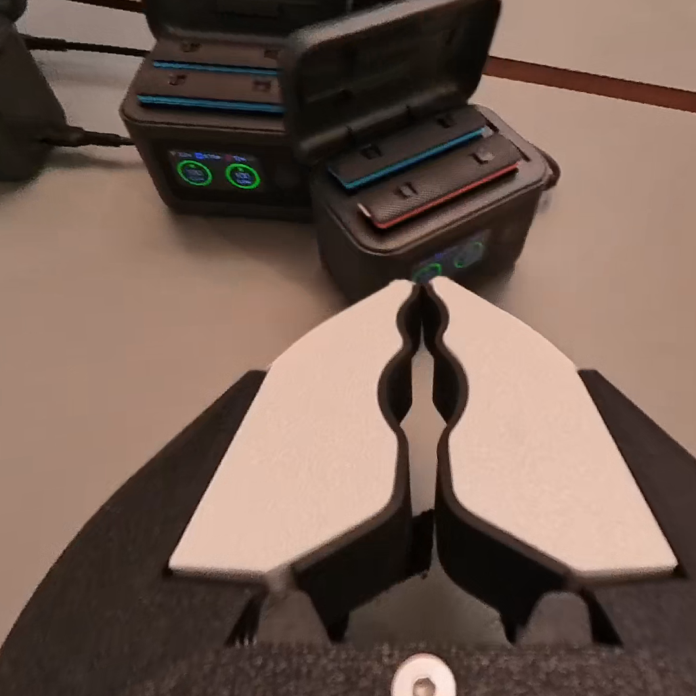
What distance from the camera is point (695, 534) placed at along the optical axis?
0.207 ft

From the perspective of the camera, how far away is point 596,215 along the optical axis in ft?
0.73

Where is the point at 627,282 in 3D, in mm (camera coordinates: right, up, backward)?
(117, 28, -204)

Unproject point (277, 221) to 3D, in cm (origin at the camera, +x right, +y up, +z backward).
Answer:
(-2.8, 5.5, -22.9)

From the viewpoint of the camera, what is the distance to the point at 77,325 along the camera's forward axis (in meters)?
0.21

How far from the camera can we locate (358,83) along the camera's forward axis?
0.544 ft

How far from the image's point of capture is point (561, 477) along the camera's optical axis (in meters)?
0.07

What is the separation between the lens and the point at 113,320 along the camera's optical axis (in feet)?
0.69

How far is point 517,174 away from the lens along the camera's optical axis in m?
0.17

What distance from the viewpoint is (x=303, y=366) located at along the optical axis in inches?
3.91

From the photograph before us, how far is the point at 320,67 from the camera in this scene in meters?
0.15

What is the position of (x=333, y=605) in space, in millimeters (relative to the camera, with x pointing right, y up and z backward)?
(-1, -34, -73)
